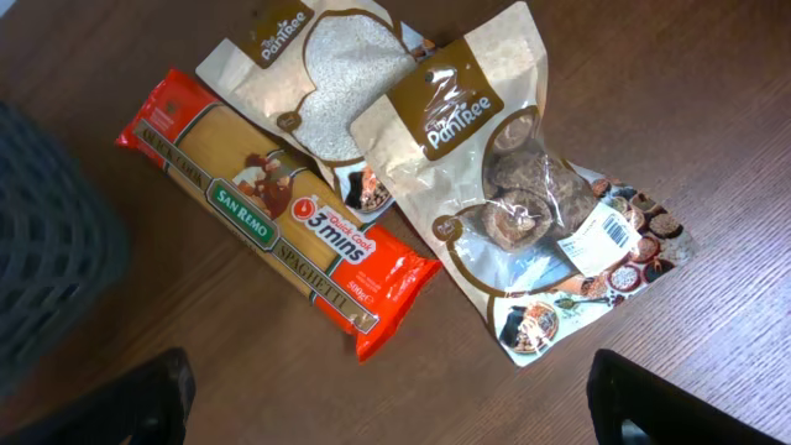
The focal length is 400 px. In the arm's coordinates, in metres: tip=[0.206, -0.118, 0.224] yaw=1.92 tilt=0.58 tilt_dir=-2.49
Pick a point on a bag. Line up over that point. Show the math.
Bag: pixel (553, 241)
Where the gripper would land: (448, 300)
Gap right in the picture ~ 0.079 m
Gap up in the picture ~ 0.046 m
Picture right, in the arm's axes = (cos(yaw), sin(yaw)) = (cos(1.92), sin(1.92)) = (-0.342, 0.940)
Picture up, in the arm's axes = (-sin(yaw), cos(yaw)) = (-0.940, -0.342)
Move = gap right * picture right + gap up * picture up = 0.079 * (-0.342, 0.940) + 0.046 * (-0.940, -0.342) = (-0.070, 0.059) m
New position = tip + move = (0.206, -0.118) + (-0.070, 0.059) = (0.136, -0.059) m
Length of the move = sqrt((-0.070)**2 + 0.059**2) = 0.092 m
Lined up already (within 0.02 m)? 0.092 >= 0.02, so no
